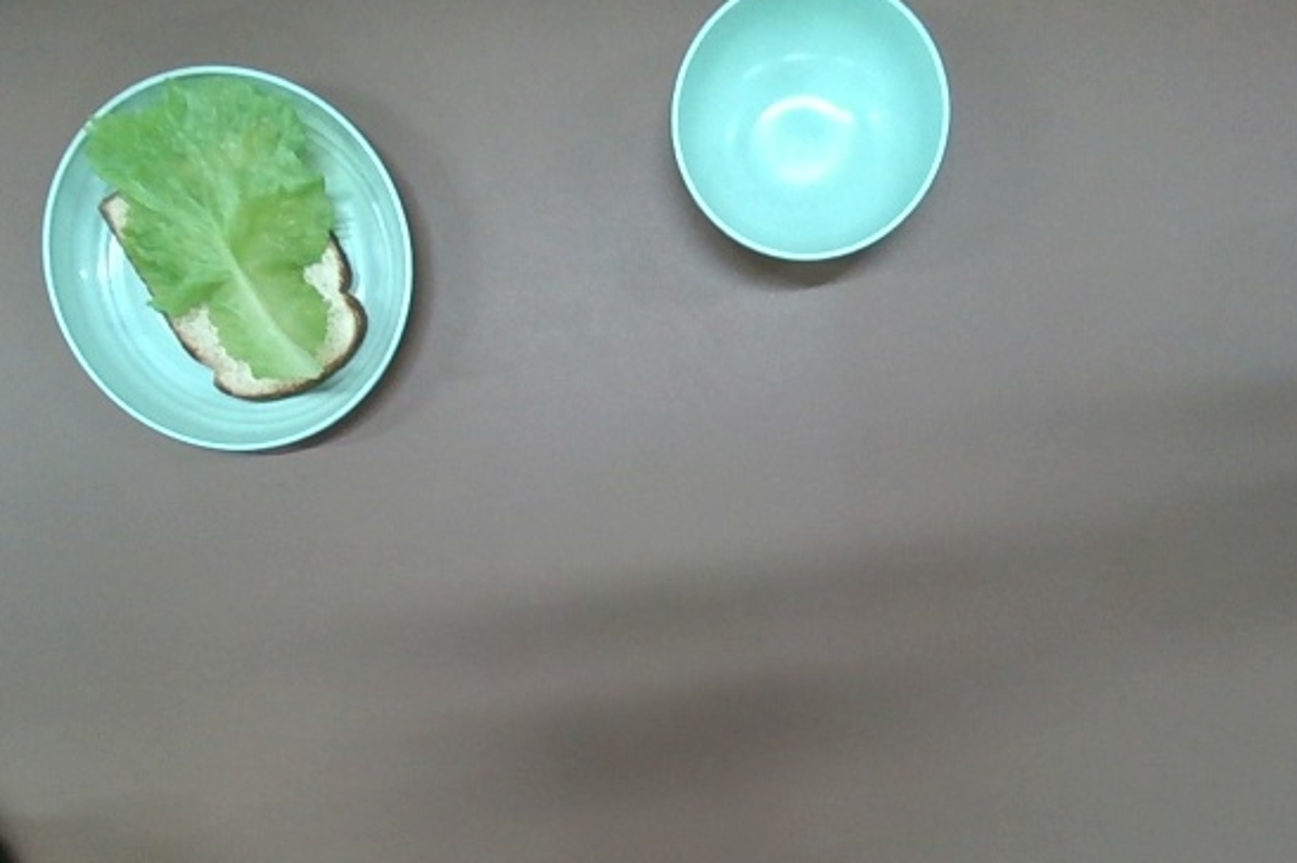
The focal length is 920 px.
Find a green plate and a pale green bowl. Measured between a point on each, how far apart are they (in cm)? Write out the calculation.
Green plate: at (129, 349), depth ≈ 50.9 cm
Pale green bowl: at (814, 84), depth ≈ 48.0 cm
Gap across the image ≈ 40.0 cm
Depth gap = 50.9 − 48.0 = 2.9 cm
Distance = √(gap across the image² + depth gap²) = √(40.0² + 2.9²) = 40.1 cm
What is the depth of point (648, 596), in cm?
53.6
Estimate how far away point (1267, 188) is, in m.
0.493
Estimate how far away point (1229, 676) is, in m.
0.536
